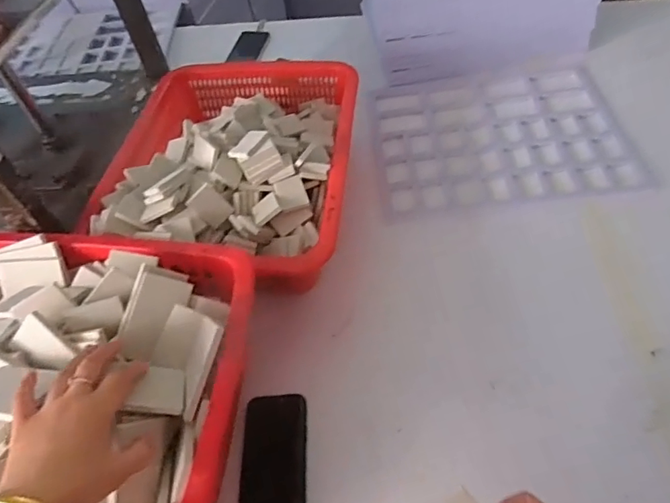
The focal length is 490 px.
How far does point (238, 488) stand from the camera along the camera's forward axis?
0.581 m

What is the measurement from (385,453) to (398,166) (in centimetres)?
48.6

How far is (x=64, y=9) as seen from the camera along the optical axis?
133.0 cm

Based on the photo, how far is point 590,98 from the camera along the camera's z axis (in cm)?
91.2

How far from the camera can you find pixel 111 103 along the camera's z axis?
96.2 cm

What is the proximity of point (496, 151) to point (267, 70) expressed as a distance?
463mm

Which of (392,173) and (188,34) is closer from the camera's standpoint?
(392,173)

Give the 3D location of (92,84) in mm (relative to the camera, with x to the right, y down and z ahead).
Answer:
(-501, -346, 1000)

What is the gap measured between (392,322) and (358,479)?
201 mm

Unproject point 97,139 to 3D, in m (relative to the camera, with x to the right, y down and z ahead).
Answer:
(-0.447, -0.212, 0.920)

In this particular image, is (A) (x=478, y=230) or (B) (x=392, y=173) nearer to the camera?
(A) (x=478, y=230)

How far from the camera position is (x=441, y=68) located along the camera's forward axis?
3.199 feet

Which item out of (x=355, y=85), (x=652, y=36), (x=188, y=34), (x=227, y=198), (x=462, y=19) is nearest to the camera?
(x=227, y=198)

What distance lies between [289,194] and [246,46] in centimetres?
64.4

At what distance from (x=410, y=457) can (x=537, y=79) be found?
2.470 feet

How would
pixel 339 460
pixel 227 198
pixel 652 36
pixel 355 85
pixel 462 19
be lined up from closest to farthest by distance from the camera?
pixel 339 460 → pixel 227 198 → pixel 355 85 → pixel 462 19 → pixel 652 36

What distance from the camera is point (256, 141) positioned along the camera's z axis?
67.1 centimetres

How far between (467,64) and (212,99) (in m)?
0.515

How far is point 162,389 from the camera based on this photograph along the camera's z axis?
0.483 meters

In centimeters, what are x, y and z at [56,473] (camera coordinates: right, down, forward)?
(-20.1, 15.9, 37.6)

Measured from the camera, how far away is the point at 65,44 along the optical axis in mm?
1260

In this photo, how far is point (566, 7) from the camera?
2.890 ft

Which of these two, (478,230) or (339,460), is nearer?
(339,460)
